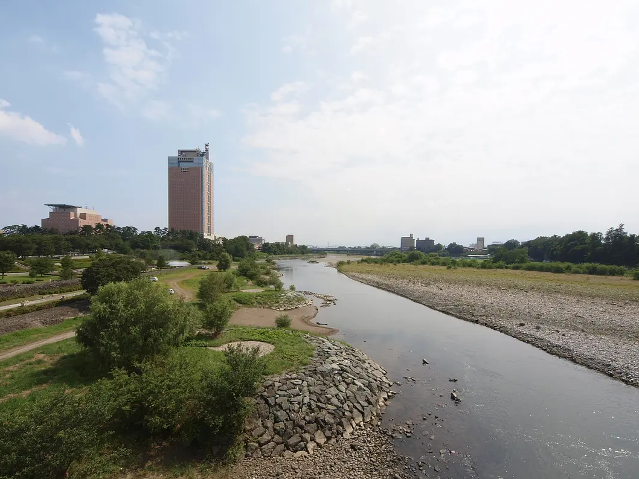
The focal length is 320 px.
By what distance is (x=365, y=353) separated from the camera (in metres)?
21.7

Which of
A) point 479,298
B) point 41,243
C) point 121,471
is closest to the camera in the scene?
point 121,471

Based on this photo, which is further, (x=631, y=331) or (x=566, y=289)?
(x=566, y=289)

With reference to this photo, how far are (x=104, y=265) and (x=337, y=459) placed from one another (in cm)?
3217

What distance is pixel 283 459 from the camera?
10.4 m

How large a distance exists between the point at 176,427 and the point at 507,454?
12.3 metres

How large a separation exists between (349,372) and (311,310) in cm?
2056

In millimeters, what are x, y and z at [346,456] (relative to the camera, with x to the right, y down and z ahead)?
(952, 7769, 10815)

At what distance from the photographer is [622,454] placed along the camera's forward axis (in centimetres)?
1187

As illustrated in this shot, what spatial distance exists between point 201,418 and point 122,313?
7.02 meters

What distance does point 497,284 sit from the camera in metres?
56.5

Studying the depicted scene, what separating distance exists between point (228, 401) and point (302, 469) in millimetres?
3381

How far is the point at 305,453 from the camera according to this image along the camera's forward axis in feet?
35.4

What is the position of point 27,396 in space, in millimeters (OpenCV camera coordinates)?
(-12054, 6534, 12170)

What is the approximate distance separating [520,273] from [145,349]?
79599 millimetres

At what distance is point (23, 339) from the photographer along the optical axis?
19460 mm

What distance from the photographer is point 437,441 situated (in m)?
12.2

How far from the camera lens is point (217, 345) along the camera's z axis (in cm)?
1943

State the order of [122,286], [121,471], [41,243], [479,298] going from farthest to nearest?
[41,243] > [479,298] > [122,286] > [121,471]

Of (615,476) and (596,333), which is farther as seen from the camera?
(596,333)

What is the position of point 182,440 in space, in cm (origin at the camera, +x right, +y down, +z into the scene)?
(-489, 721, 1063)

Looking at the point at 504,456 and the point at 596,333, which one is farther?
the point at 596,333

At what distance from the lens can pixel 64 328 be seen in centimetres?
2232
